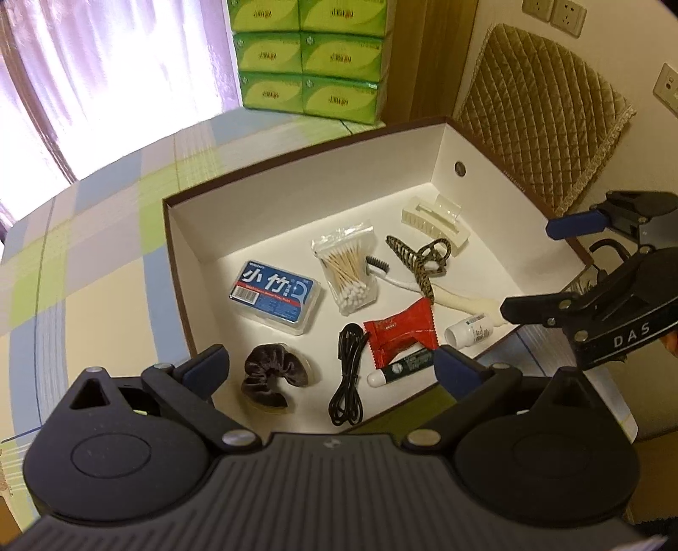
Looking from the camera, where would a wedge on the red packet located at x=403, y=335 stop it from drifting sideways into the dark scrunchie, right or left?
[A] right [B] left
[B] left
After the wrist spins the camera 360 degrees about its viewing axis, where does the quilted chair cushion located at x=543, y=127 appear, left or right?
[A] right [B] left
[A] right
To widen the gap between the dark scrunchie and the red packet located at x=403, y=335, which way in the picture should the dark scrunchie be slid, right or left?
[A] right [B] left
[B] left
